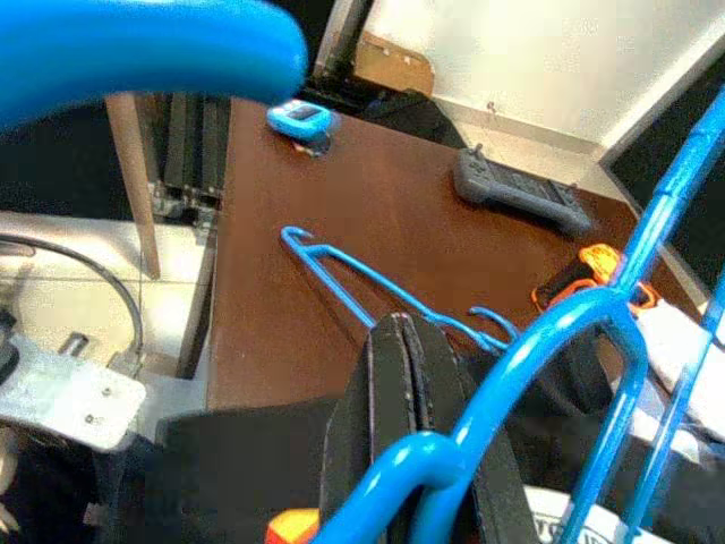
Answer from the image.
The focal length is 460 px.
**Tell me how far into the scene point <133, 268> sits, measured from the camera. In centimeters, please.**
117.9 cm

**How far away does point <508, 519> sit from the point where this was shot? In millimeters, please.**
62 mm

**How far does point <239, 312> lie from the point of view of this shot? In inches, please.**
13.8 in

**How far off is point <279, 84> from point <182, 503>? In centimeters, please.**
22.8 cm

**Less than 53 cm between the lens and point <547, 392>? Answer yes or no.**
Yes

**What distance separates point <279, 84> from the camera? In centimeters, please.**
6.7 cm

